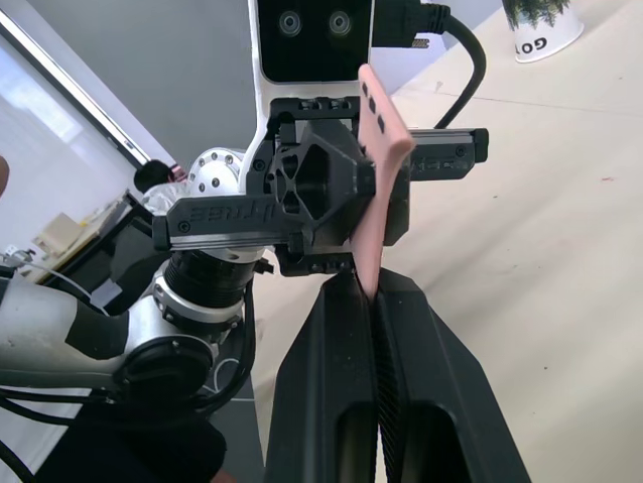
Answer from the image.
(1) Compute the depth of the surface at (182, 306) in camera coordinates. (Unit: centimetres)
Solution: That's 27.2 cm.
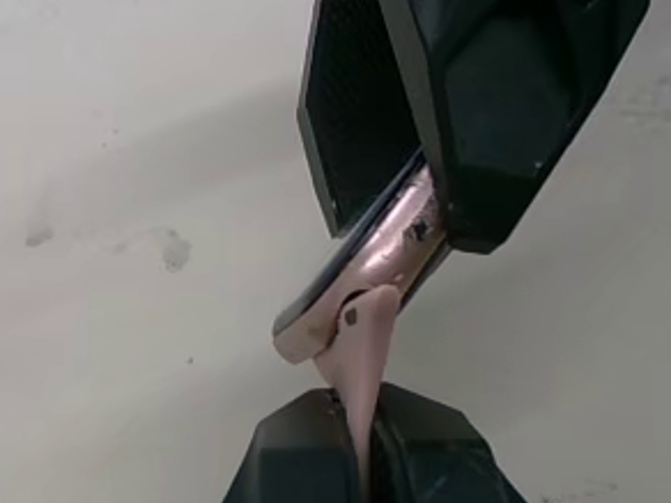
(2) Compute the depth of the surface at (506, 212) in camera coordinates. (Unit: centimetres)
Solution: That's 9.4 cm.
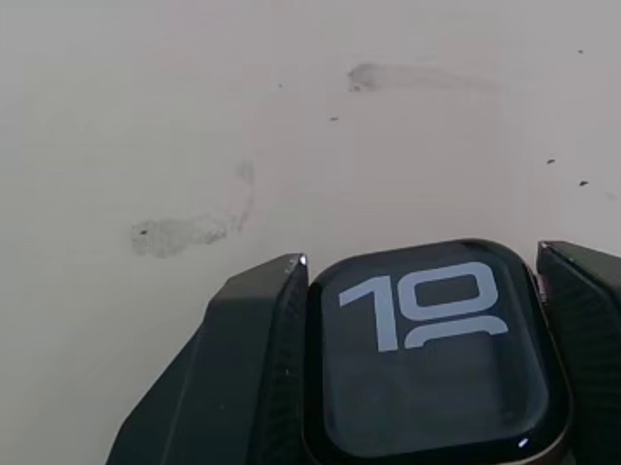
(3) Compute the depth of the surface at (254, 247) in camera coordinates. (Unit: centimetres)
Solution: That's 12.0 cm.
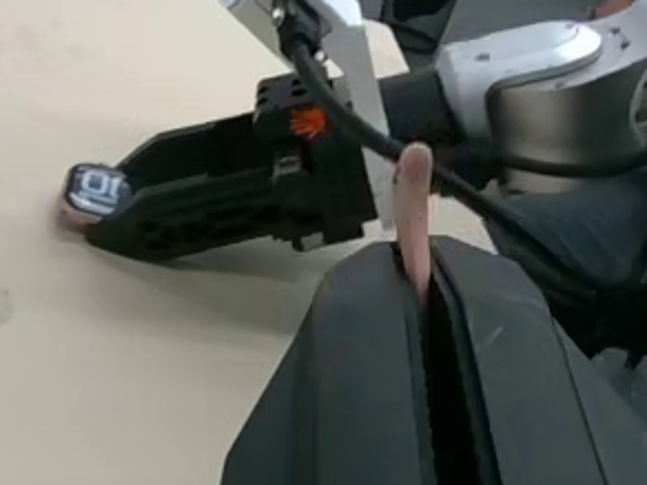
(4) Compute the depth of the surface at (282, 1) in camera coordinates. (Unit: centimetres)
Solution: That's 27.4 cm.
